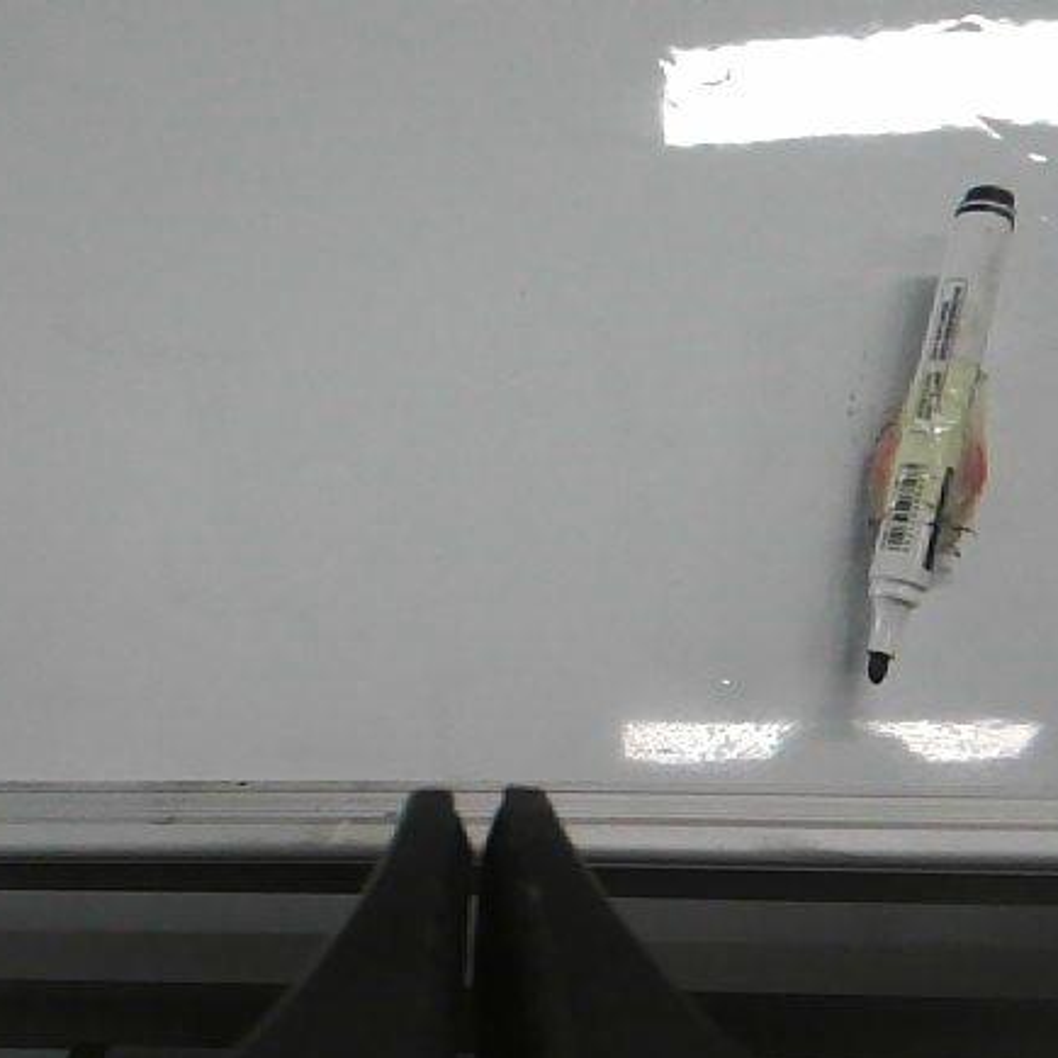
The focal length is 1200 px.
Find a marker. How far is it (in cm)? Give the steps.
Pixel: (930, 460)
Edges: (876, 682), (1000, 187)
Span in pixels = sqrt((1000 - 876)^2 + (682 - 187)^2) = 510 px
Physical span ≈ 13.8 cm
Depth = focal length * physical span / span in pixels = 1200 * 13.8 / 510 = 32.5 cm
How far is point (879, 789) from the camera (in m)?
0.32
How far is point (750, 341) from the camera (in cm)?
34.7
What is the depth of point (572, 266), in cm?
35.6
